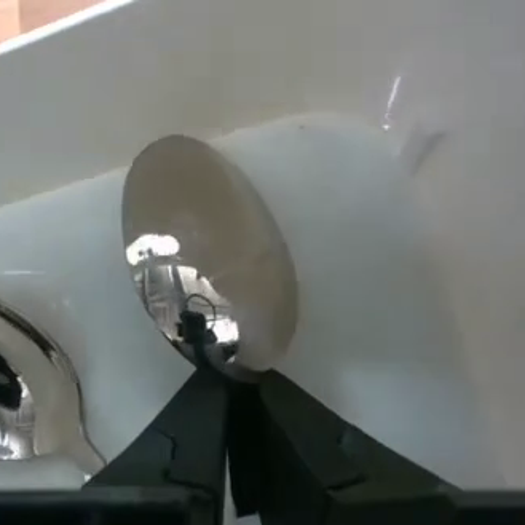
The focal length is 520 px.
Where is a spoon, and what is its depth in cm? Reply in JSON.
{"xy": [208, 254], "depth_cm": 9.3}
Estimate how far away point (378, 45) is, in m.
0.117
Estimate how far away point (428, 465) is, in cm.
10.6
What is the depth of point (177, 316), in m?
0.092
